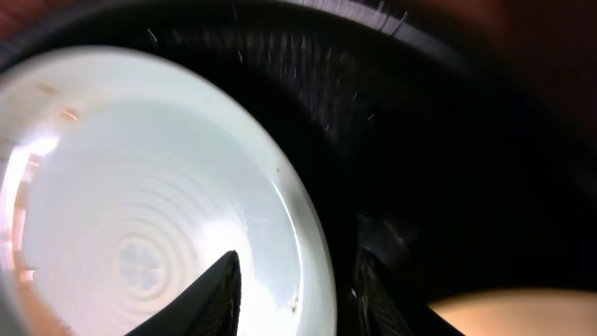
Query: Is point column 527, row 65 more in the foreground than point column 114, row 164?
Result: yep
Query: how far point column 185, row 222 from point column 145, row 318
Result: approx. 4.9 cm
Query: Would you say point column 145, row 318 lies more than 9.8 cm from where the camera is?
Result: yep
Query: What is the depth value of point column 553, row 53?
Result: approx. 9.9 cm
